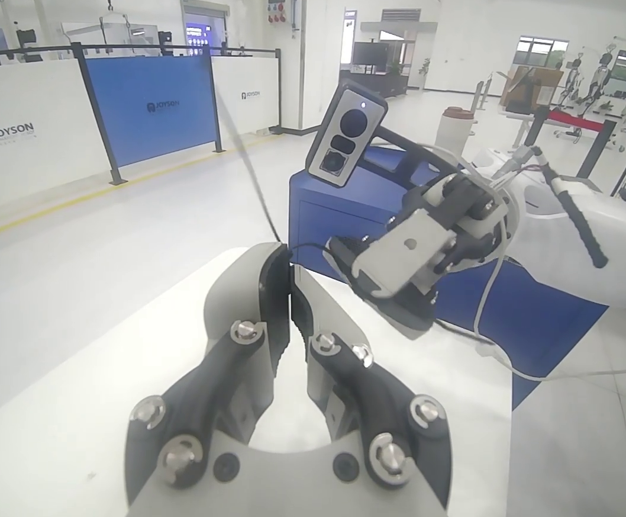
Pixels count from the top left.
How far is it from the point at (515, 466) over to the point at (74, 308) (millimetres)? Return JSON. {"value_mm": 2026}
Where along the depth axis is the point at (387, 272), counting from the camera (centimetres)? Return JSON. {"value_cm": 12.0}
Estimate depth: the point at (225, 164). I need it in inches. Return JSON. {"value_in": 130.5}
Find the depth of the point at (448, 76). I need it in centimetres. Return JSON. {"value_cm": 560.0}
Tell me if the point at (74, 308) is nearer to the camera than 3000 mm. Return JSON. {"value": true}
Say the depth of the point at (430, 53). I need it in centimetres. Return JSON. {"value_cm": 549.2}
